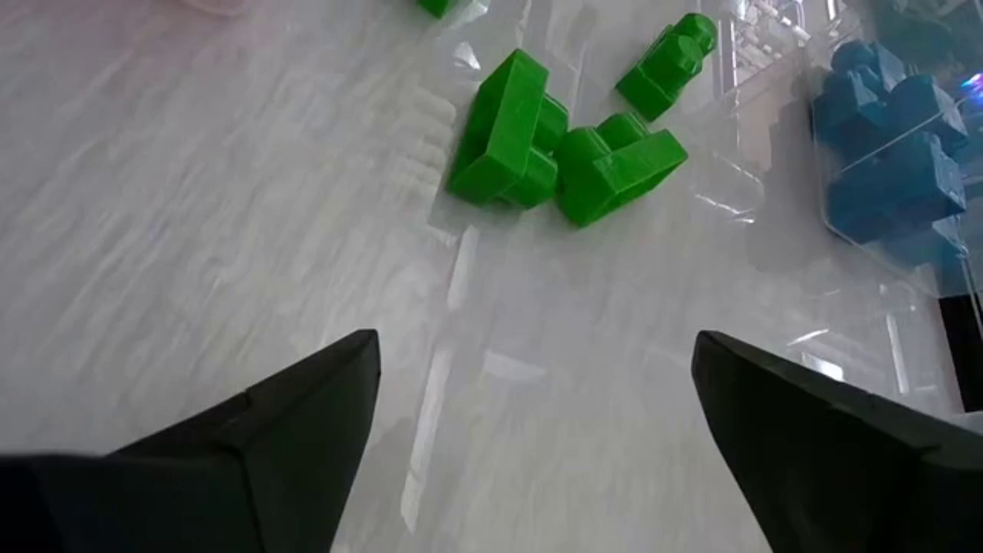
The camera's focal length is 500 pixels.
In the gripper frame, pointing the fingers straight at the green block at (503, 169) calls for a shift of 0.005 metres left and 0.027 metres up.
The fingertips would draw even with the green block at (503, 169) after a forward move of 0.100 metres.
